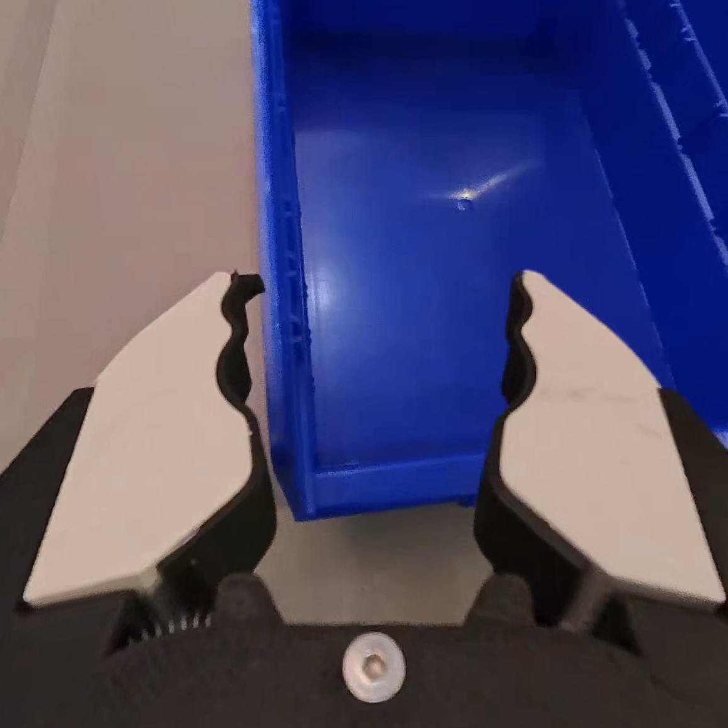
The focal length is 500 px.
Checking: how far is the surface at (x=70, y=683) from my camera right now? Approximately 55 mm
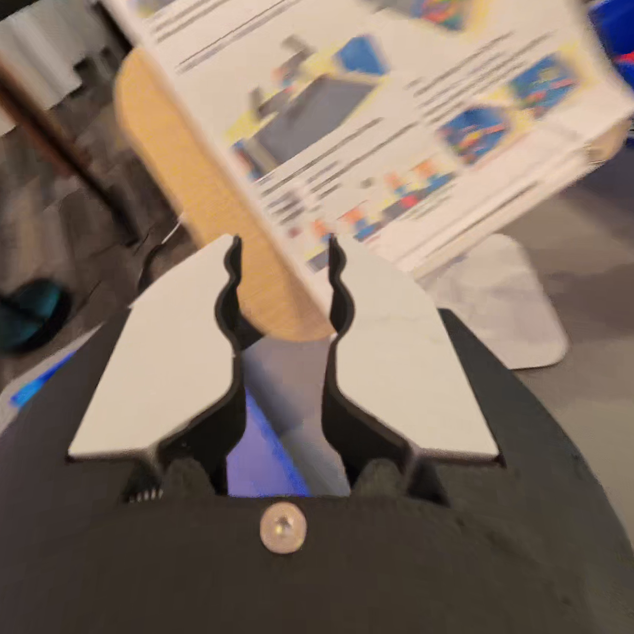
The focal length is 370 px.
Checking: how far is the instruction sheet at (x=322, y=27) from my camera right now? Approximately 230 mm
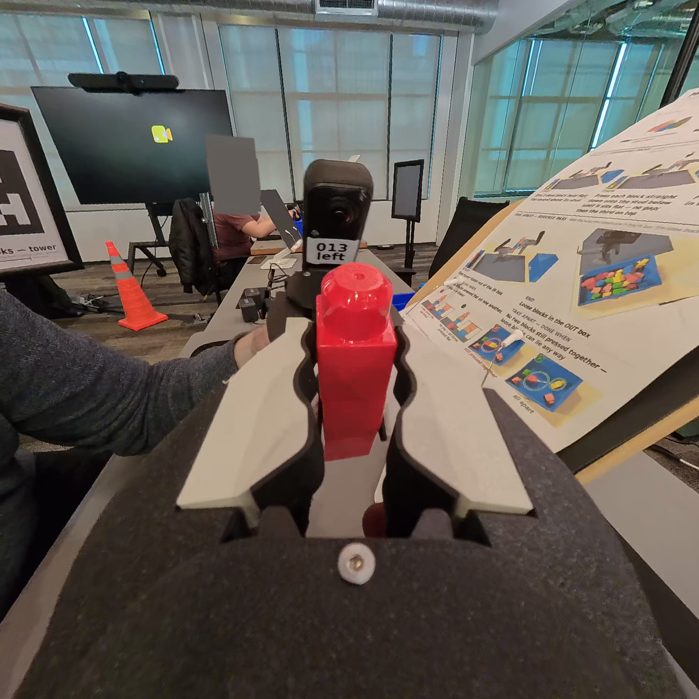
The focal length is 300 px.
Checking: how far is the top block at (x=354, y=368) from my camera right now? Approximately 119 mm
